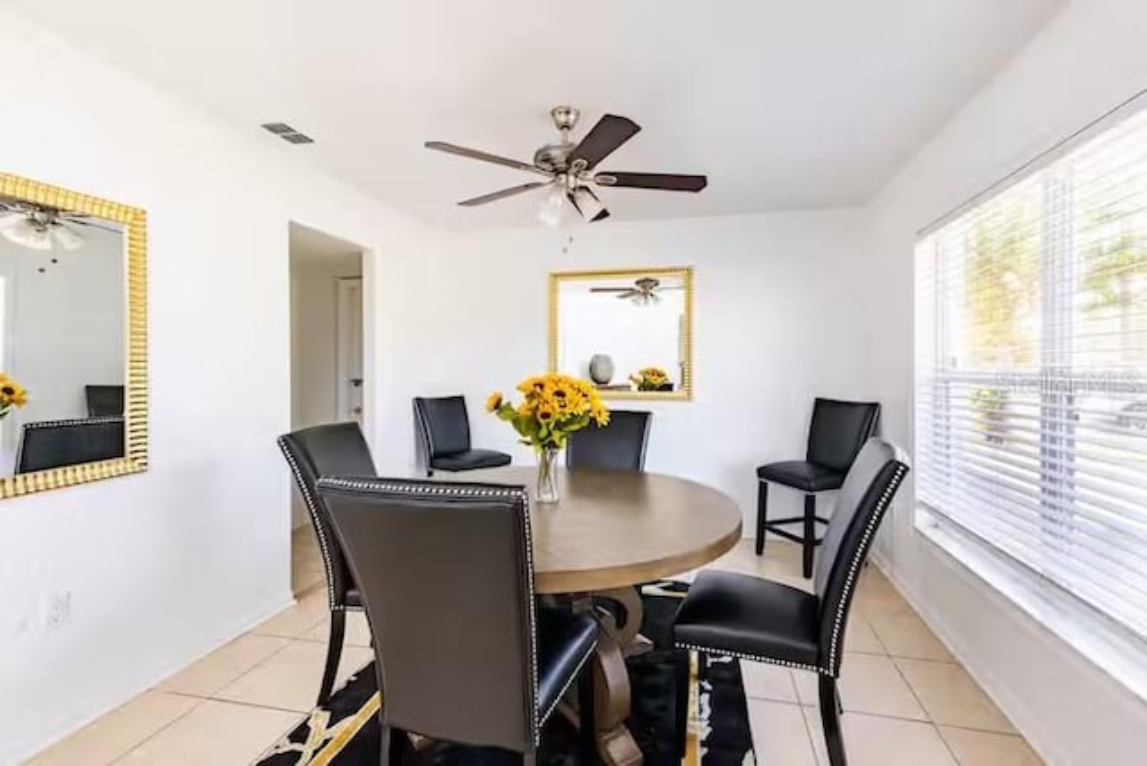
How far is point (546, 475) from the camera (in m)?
2.23
